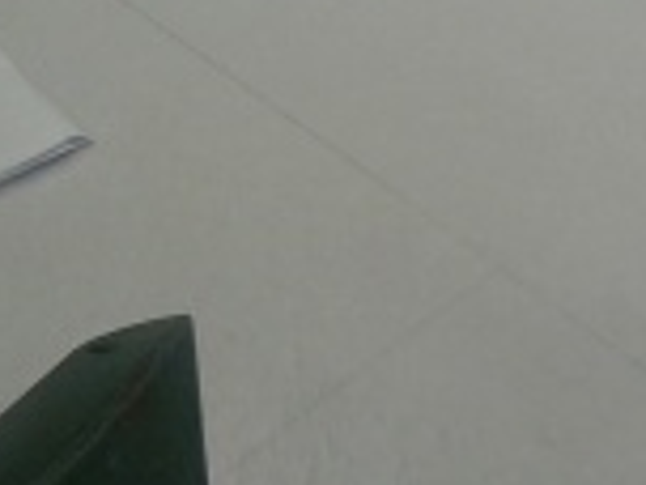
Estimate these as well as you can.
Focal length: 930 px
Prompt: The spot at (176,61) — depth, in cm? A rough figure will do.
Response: 25 centimeters.

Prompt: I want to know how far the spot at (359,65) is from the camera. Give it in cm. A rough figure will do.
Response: 24 centimeters.

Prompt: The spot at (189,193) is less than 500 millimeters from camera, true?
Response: Yep.

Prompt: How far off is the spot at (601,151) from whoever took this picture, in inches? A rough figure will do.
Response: 9 inches.

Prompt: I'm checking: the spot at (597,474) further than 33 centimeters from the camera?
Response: Nope.

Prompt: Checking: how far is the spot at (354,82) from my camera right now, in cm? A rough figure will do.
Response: 24 centimeters.

